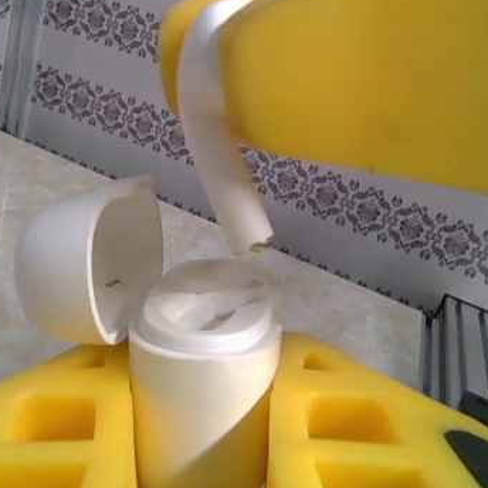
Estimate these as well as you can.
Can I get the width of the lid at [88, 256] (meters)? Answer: 0.021 m.
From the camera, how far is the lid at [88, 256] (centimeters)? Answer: 7.1 cm.
